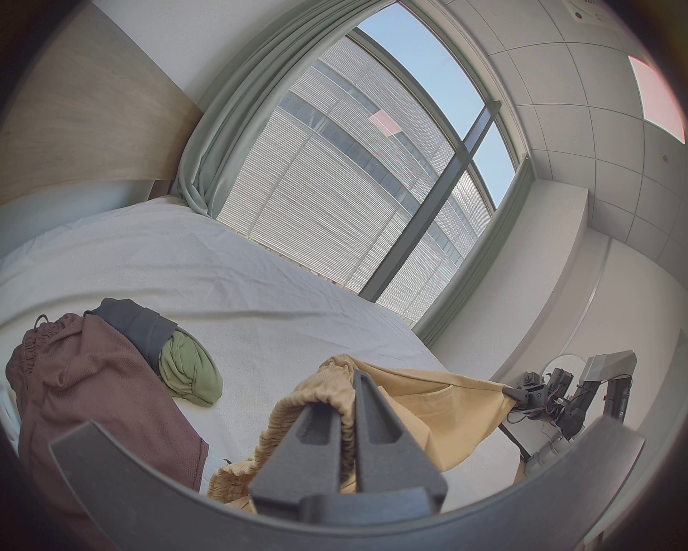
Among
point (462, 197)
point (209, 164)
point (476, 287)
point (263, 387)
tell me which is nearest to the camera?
point (263, 387)

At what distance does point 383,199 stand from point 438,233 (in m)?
0.64

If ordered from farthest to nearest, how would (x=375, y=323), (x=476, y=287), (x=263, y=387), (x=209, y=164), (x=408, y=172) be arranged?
(x=476, y=287)
(x=408, y=172)
(x=375, y=323)
(x=209, y=164)
(x=263, y=387)

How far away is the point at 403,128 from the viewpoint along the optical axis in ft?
3.81

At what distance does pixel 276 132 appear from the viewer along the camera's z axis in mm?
903

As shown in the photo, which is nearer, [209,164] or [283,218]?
[209,164]

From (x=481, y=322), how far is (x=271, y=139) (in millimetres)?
2464

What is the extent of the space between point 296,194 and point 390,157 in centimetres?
76.1

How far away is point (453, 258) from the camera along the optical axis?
1.79 metres

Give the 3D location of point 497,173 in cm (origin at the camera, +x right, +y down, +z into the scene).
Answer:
(180.5, -119.2, 159.6)

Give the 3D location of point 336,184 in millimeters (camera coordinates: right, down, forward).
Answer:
(-45, -617, 1187)

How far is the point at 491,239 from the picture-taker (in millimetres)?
1686

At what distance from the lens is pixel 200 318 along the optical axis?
0.35m

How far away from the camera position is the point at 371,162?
1.20m

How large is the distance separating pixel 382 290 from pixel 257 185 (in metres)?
1.23

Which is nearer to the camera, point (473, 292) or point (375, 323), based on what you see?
point (375, 323)

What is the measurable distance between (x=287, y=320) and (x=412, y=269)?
4.459 feet

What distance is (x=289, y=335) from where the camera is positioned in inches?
20.30

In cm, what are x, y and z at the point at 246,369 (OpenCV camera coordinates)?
(-19.7, 19.1, 32.9)

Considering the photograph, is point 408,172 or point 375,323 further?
point 408,172

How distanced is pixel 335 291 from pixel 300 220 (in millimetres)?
533

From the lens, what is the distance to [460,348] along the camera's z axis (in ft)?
5.73

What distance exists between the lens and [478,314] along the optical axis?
69.03 inches
